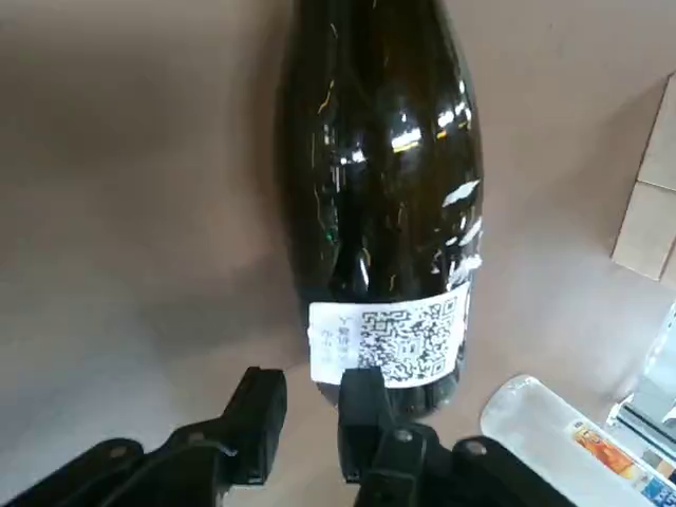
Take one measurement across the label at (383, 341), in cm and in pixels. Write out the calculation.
Real size ≈ 6.8 cm
Endpoints: (310, 351), (462, 332)
Size in pixels = √((462 - 310)² + (351 - 332)²) = 153 px
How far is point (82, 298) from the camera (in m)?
0.170
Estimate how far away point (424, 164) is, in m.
0.137
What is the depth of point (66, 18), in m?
0.128
